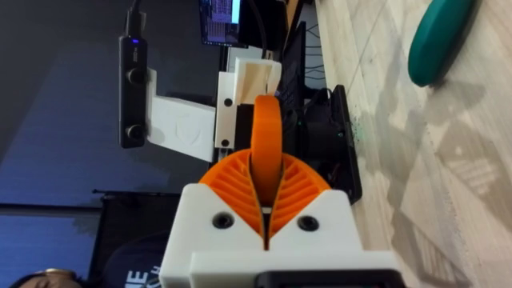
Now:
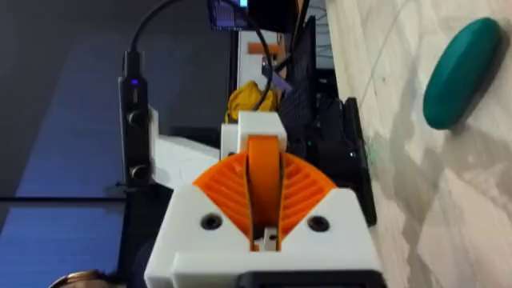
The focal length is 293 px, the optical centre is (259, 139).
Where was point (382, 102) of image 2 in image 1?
[368, 82]
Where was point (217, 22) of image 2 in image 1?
[208, 37]
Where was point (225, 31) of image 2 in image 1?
[215, 46]
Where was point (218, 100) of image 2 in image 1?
hidden
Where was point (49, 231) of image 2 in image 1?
[14, 238]
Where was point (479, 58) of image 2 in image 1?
[457, 11]
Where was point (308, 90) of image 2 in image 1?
[296, 92]
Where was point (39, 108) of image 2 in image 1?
[18, 109]
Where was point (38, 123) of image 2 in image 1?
[14, 124]
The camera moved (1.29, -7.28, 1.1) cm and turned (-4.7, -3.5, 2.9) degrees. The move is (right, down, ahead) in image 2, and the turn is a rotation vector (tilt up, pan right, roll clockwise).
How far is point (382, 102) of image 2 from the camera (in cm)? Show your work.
In image 1: (368, 82)
Lens distortion: small
Corrected for the turn = (368, 82) rotated by (4.7, 3.5, -2.9) degrees = (388, 49)
Shift in y = 49 - 102 = -53 px
Pixels from centre = 49 - 139 = -90 px
Depth = (focal length × move down - pixels from centre × move ahead) / shift = (293 × (-7.28) - (-90) × 1.1) / (-53) = (-2133.04 - (-99)) / (-53) = -2034.04 / (-53) = 38.4 cm
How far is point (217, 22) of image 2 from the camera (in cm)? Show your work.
In image 1: (208, 37)
Lens distortion: small
Corrected for the turn = (208, 37) rotated by (4.7, 3.5, -2.9) degrees = (219, 13)
Shift in y = 13 - 22 = -9 px, too small to triangulate
Depth ≈ 179.5 cm
